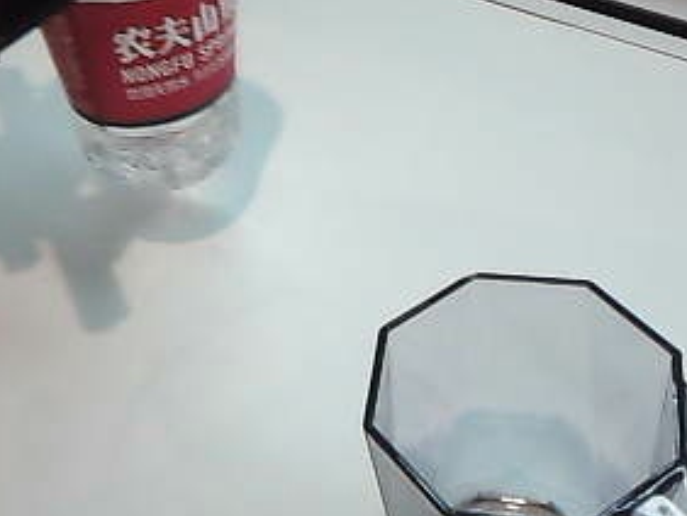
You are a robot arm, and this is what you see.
[request] Quick one: depth of the spot at (398,497)? Report lengths in millimeters. Reply in plain English.
[reply] I'd say 285 mm.
[request] Is it more than 400 mm from the camera to the spot at (408,6)? (Y/N)
[reply] Y
[request] Depth to the spot at (481,195), please. Report lengths in millimeters. Reply in plain English.
[reply] Maybe 473 mm.
[request] distance camera the spot at (1,427)
Report lengths in millimeters. Reply in plain English.
[reply] 405 mm.
[request] What's the camera's distance to the spot at (429,273)? Report lengths in millimeters. Reply in plain English.
[reply] It's roughly 444 mm from the lens.
[request] The spot at (54,307) is how far from the camera? Report lengths in millimeters. Reply in plain English.
[reply] Somewhere near 444 mm.
[request] Give me the depth of the spot at (84,278). Report lengths in millimeters. Reply in plain English.
[reply] Looks like 453 mm.
